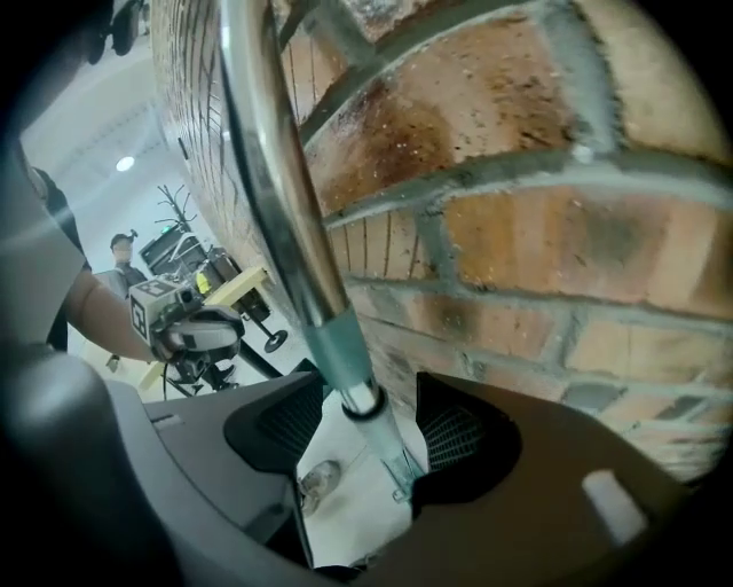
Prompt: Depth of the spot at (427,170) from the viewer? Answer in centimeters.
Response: 6.1 centimeters

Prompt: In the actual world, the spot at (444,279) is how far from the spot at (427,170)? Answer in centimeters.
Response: 5.8 centimeters

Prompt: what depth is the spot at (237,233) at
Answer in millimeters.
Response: 472 millimeters

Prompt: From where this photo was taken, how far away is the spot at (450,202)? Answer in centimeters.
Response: 6.5 centimeters

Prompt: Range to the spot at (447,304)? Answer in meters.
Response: 0.106 meters

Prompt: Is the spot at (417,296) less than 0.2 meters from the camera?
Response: yes

